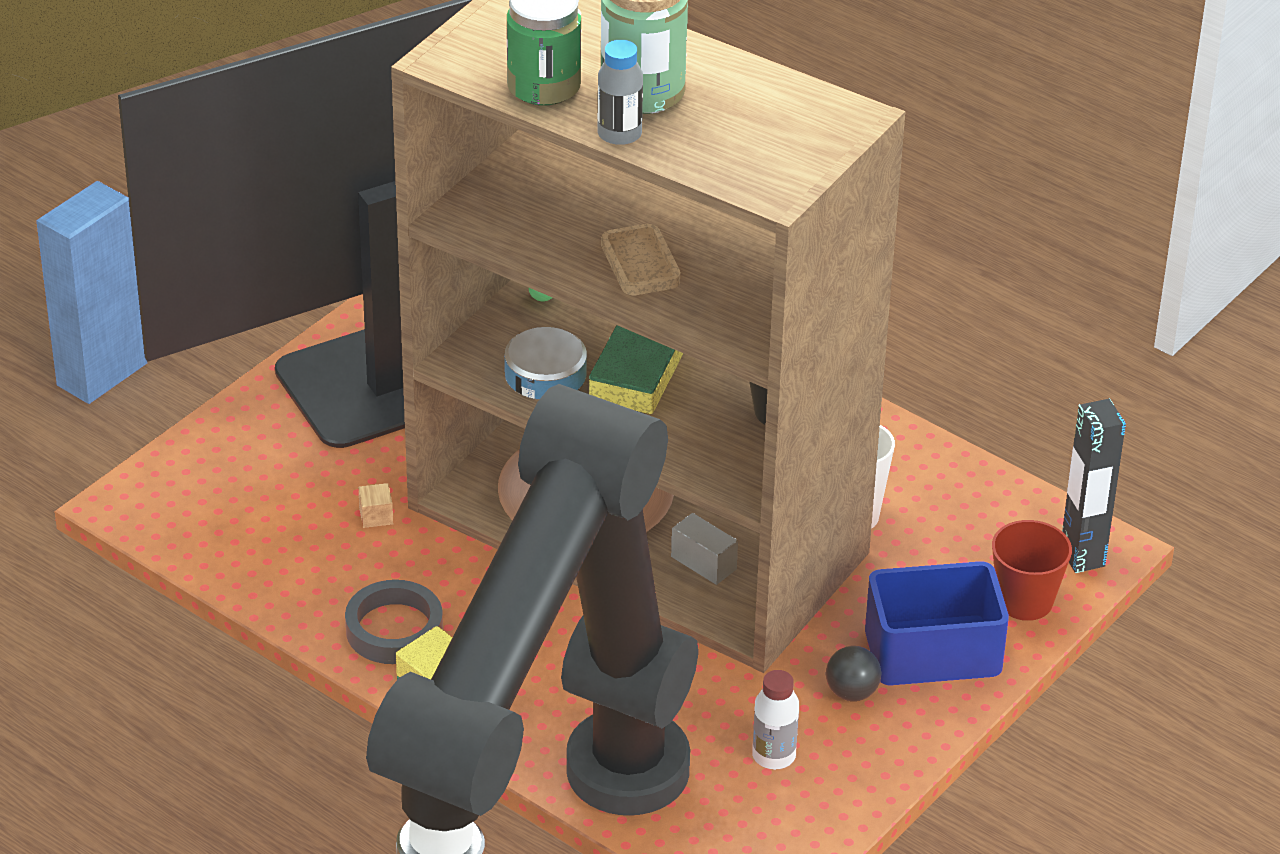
Camera-to-bottle located at (620, 94) range (cm)? Round it. Digits only.
325
Give the depth of the roll of tape located at (388, 597) relative to the camera. In cm, please. Round it. Digits only.
364
In the real world, how wide is the bin located at (936, 622) (cm)? Round it. Digits only.
15
The box located at (1093, 483) is how far from the camera (cm)? Round it. Digits only.
362
